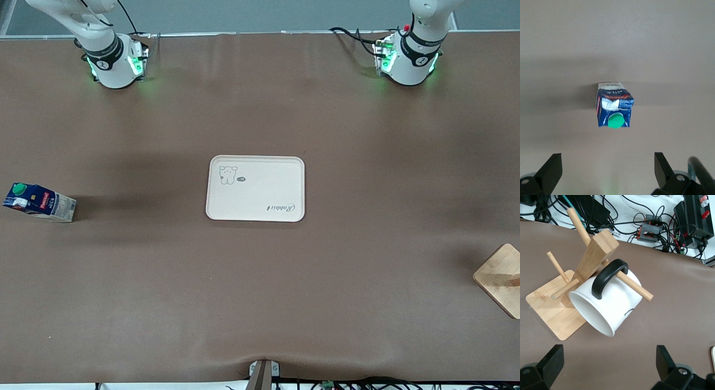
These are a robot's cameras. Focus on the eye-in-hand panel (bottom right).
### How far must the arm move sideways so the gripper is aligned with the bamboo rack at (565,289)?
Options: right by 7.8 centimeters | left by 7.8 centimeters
left by 7.8 centimeters

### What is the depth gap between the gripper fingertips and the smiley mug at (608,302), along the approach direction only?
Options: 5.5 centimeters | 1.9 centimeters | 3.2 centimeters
5.5 centimeters

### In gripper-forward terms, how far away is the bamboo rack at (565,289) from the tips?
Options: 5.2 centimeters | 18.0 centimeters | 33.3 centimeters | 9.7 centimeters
9.7 centimeters

